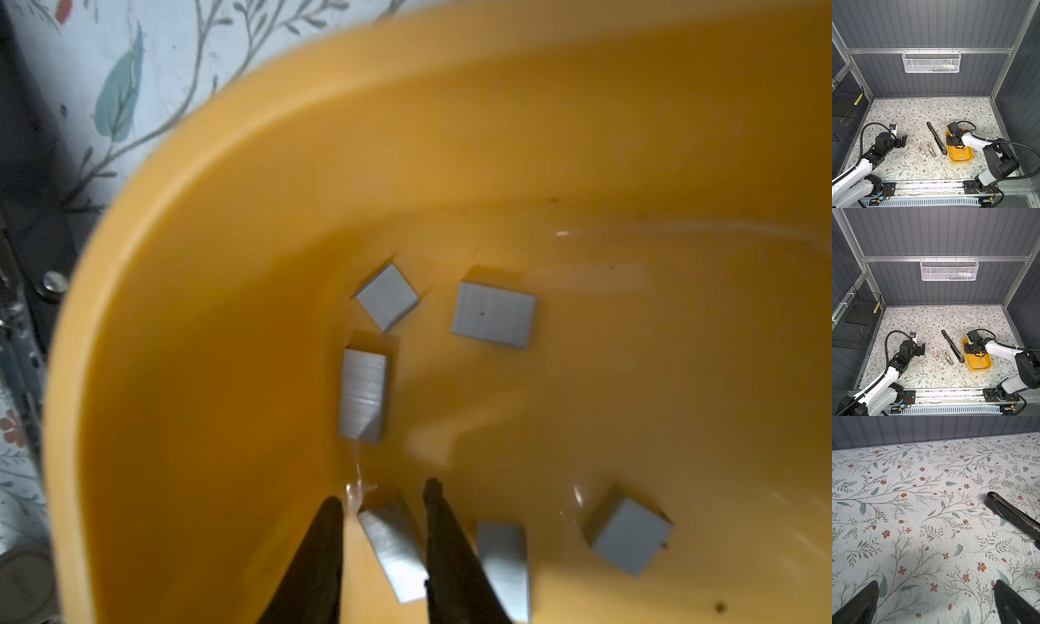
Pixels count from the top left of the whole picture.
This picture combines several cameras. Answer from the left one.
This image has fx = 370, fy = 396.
[request] How far to the left or right of where the gripper is pointing is the staples at (x=394, y=552)? Measure in m.
[reply] Should be 0.004 m to the right.
[request] Looking through the gripper camera, what's the vertical distance between the gripper's aim line and the staples at (x=394, y=552)? Measure in m.
[reply] 0.017 m down relative to the gripper axis.
[request] Report the depth value at the staples at (x=394, y=552). Measure in m.
[reply] Approximately 0.105 m.
